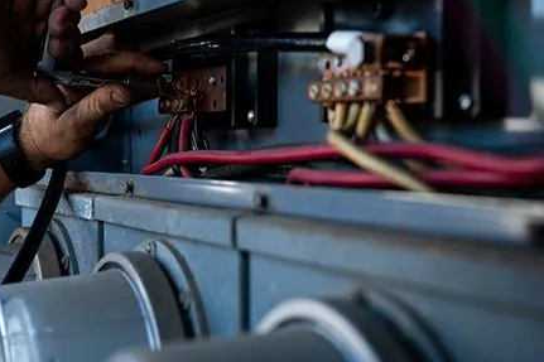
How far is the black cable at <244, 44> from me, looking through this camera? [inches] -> ~46.9 inches
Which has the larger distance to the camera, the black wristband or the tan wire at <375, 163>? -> the black wristband
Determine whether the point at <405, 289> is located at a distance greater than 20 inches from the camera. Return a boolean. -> true
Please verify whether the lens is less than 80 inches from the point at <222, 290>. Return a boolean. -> true
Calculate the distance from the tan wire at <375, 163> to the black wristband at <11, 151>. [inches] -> ~23.0 inches
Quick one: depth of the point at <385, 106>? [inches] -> ~40.5 inches
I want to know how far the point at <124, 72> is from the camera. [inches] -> ~53.2 inches
